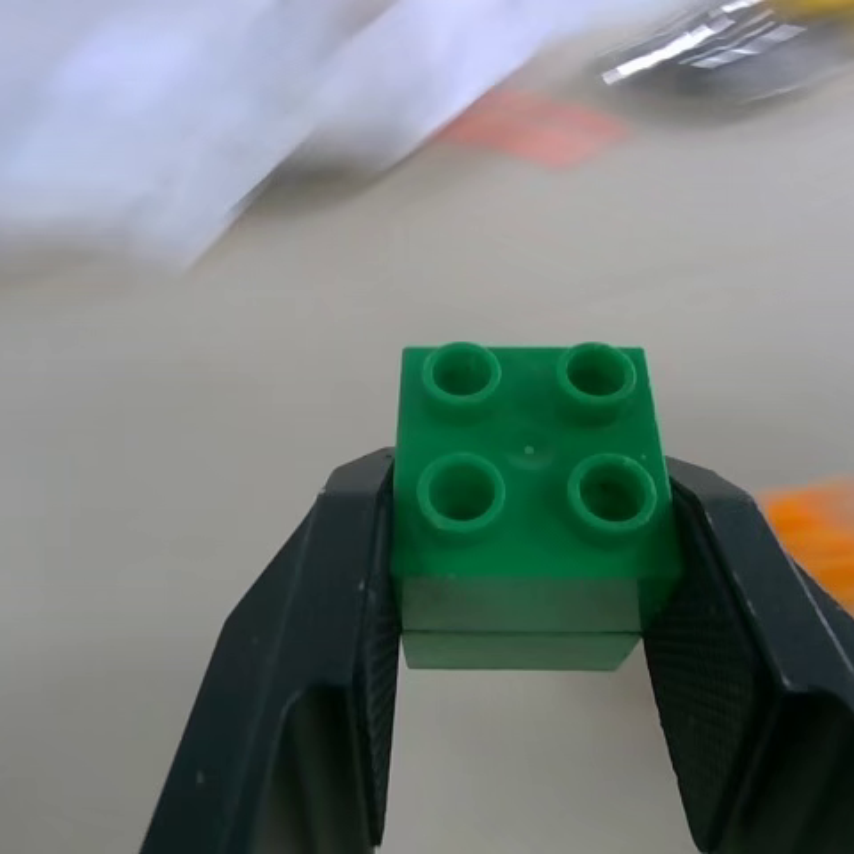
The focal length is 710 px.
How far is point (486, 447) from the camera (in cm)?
8.4
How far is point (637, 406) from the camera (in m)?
0.09
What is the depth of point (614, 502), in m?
0.08
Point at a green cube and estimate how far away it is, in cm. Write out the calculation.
Location: (529, 490)
Edges: (395, 506), (671, 506)
Apparent size = 671 - 395 = 276 px
Real size ~ 3.1 cm
Distance from the camera = focal length * real size / apparent size = 710 * 3.1 / 276 = 8.0 cm
